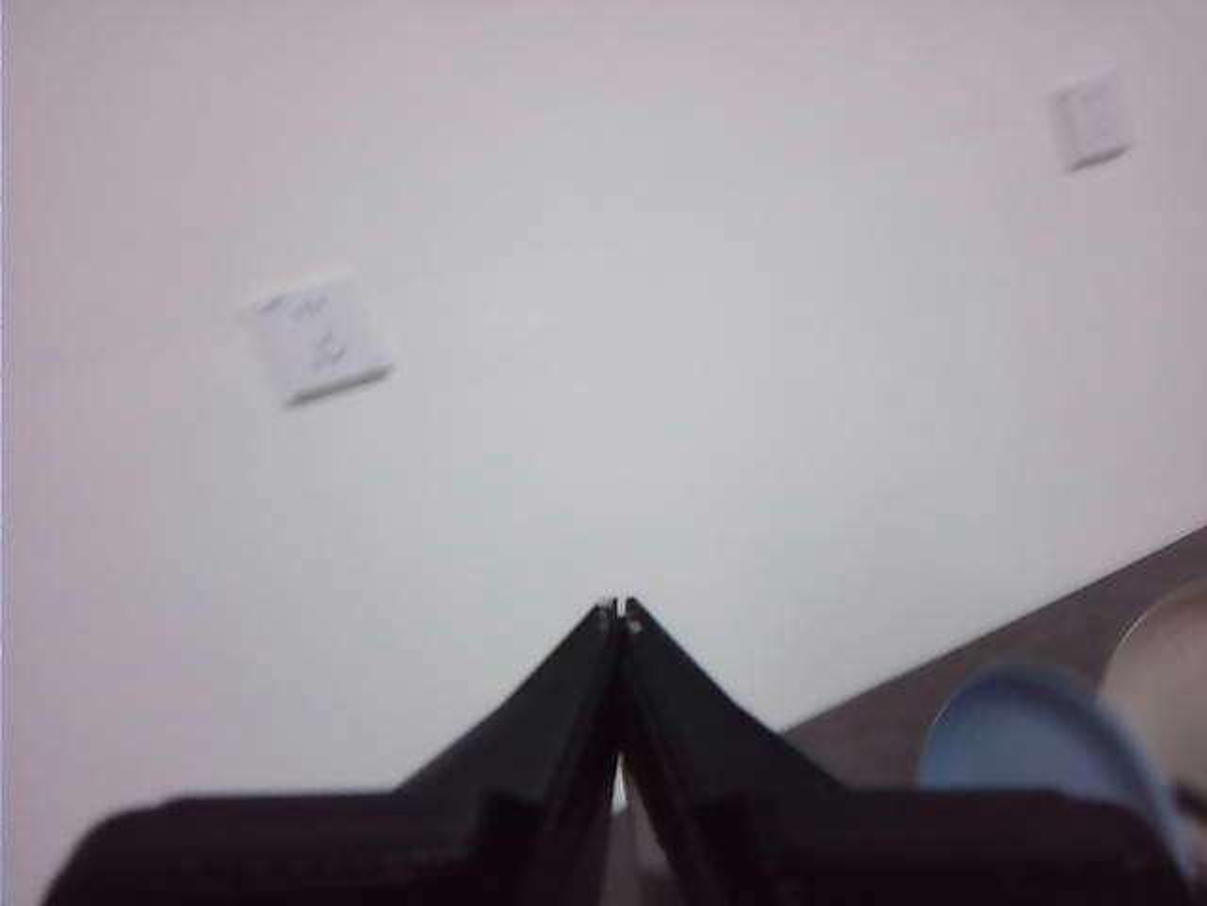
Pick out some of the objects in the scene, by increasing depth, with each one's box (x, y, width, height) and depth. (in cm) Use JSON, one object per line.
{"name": "blue bowl", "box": [918, 664, 276, 216], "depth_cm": 54.5}
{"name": "beige bowl", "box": [1101, 579, 106, 291], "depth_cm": 60.7}
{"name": "white wall switch", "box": [256, 281, 134, 123], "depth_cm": 76.8}
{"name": "white wall switch", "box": [1052, 76, 78, 94], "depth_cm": 95.5}

